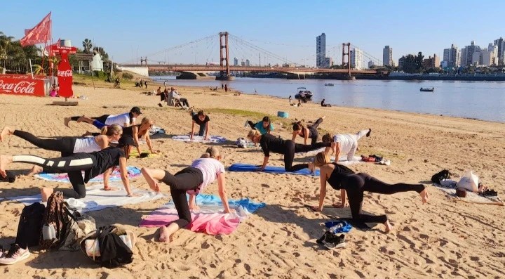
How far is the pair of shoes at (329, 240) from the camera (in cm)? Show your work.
Edges: (316, 240), (345, 245)
Real span ≈ 35.6 cm
Span in pixels = √((345 - 316)² + (245 - 240)²) = 29 px
Focal length ≈ 400 px
Distance = focal length × real span / span in pixels = 400 × 35.6 / 29 = 491.0 cm
